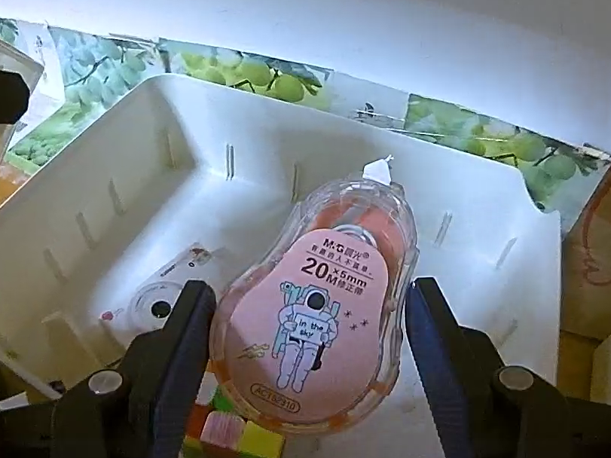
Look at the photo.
How wide is the pink correction-tape dispenser from the gripper's point of view? I need it in inches. Just the number. Answer: 1.7
The white bin or the pink correction-tape dispenser: which one is nearer the camera? Answer: pink correction-tape dispenser
